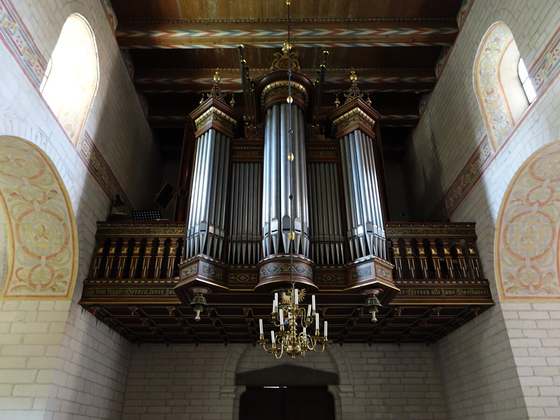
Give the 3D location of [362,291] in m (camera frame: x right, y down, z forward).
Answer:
(1.15, 1.15, 6.29)

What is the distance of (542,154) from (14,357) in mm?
7796

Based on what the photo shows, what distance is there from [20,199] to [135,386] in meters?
4.42

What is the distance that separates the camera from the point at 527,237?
679 centimetres

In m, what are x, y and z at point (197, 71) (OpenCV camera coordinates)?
(-1.85, -3.10, 10.03)

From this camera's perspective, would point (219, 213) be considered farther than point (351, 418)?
No

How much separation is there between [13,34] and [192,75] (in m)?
5.01

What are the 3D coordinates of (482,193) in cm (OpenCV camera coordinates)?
(330, -26, 732)

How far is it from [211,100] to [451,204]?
4925mm

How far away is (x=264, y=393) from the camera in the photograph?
9.00 meters

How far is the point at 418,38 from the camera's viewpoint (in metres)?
8.74

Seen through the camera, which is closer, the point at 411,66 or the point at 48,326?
the point at 48,326

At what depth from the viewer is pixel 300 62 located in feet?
32.9

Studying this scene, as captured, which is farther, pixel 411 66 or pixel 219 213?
pixel 411 66

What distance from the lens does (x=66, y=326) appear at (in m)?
6.49

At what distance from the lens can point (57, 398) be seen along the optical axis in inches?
246

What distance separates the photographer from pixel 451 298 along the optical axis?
6.84 m

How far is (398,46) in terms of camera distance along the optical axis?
9.44 metres

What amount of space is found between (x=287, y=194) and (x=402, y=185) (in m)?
5.89

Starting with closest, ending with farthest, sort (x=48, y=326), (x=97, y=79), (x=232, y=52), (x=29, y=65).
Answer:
(x=29, y=65) < (x=48, y=326) < (x=97, y=79) < (x=232, y=52)

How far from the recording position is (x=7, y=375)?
6.23 m

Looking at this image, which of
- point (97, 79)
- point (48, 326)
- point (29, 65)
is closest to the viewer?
point (29, 65)

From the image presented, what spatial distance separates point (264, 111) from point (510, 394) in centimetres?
598
